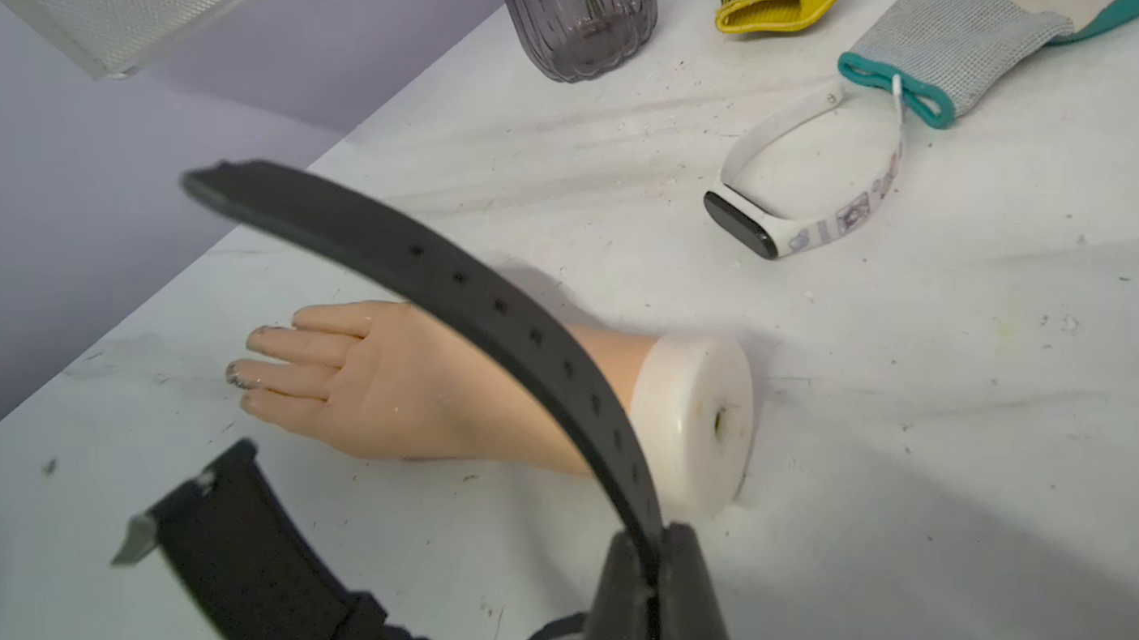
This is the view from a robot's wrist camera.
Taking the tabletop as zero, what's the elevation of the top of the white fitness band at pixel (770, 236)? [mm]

about 16 mm

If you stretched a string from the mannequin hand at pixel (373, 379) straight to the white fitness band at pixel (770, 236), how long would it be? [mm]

about 173 mm

